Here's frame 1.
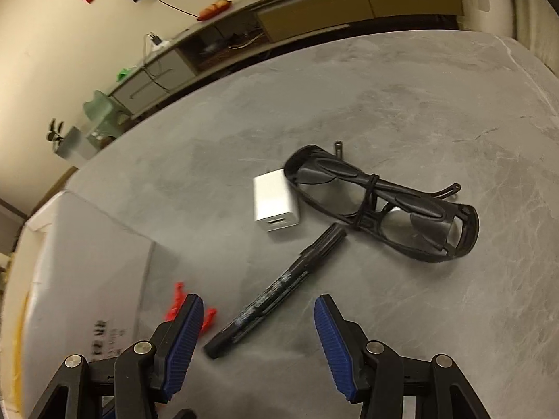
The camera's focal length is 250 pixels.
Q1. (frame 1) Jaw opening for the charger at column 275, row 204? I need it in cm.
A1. 3.3

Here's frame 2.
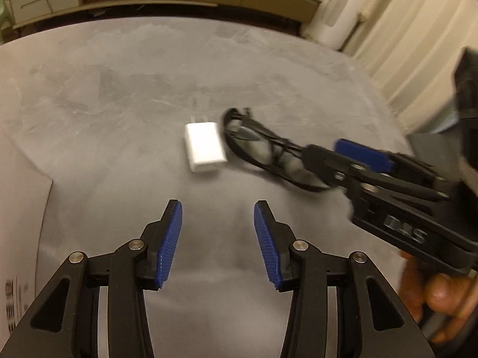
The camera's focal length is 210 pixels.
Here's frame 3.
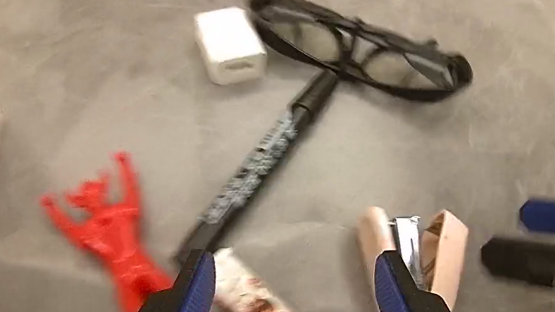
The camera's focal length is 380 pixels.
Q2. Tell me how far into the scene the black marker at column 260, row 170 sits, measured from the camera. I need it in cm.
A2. 18.7

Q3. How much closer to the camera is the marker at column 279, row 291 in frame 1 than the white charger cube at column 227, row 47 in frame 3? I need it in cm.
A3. 4.7

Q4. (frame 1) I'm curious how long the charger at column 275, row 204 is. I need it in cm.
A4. 4.8

